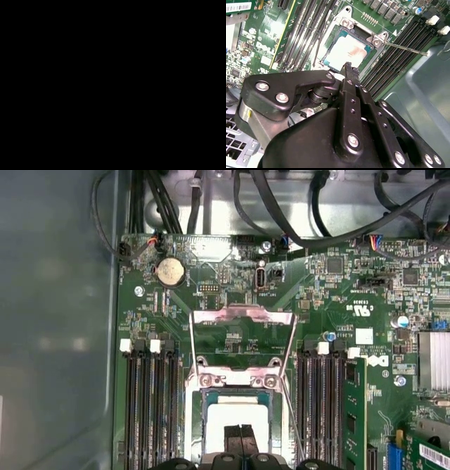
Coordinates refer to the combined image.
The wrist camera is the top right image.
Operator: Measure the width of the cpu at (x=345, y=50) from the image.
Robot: around 4.4 cm
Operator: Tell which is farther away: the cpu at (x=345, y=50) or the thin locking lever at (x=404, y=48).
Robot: the cpu
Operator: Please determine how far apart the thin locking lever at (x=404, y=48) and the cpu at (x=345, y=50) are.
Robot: around 7.1 cm
